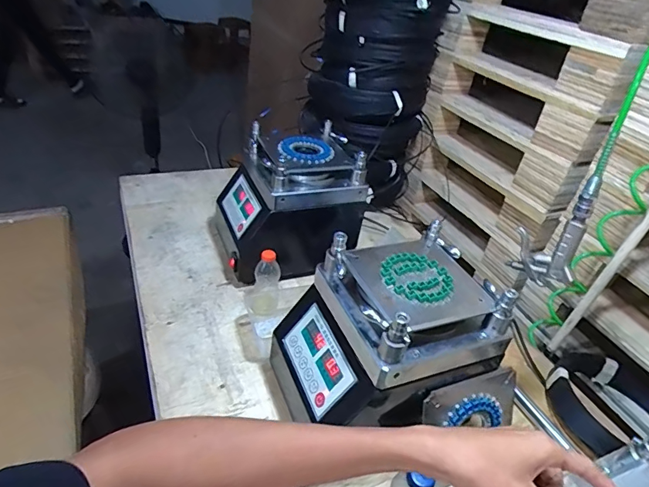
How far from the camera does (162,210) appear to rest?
118.0 centimetres

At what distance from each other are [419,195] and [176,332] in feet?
3.044

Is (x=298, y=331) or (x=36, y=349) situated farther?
(x=36, y=349)

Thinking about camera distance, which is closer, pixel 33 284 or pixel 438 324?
pixel 438 324

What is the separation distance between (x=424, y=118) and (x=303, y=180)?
0.554 meters

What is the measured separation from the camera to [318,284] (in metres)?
0.697

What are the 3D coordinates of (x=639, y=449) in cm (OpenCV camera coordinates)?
(32.2, 21.1, 45.4)

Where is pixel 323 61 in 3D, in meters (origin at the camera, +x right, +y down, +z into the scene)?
(-0.002, -0.508, 1.243)

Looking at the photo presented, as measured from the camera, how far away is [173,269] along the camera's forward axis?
3.294 ft

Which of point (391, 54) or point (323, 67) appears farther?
point (323, 67)

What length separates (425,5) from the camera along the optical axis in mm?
1037

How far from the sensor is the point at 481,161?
1251mm

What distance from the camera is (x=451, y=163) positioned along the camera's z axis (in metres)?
1.445

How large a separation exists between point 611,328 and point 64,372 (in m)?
1.125

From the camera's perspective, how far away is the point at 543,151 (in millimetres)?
1011

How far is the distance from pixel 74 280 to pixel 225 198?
19.54 inches

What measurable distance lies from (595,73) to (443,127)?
1.647 ft

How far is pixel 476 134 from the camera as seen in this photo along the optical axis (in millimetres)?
1353

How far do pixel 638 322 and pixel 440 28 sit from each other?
2.815 feet

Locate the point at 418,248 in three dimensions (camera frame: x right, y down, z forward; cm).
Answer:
(15.7, 0.8, 74.3)

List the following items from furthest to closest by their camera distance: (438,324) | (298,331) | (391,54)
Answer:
1. (391,54)
2. (298,331)
3. (438,324)

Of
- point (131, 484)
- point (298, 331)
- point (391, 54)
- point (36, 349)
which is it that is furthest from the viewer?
point (391, 54)

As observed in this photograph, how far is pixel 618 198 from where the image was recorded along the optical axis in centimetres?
85.3
